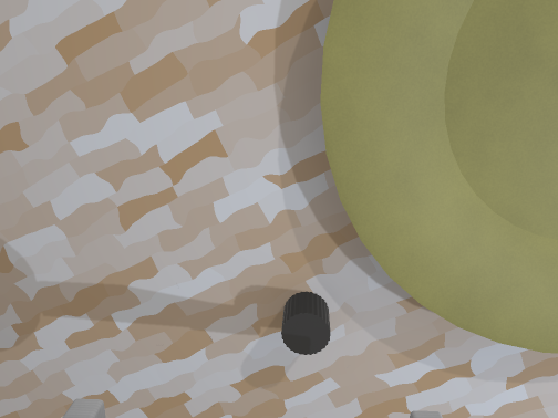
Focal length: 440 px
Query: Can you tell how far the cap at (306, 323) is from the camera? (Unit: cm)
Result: About 18.9 centimetres from the camera.
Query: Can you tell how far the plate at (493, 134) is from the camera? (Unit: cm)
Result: About 17.4 centimetres from the camera.
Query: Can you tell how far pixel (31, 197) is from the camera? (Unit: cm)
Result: About 19.9 centimetres from the camera.
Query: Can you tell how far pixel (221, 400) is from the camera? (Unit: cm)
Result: About 22.8 centimetres from the camera.
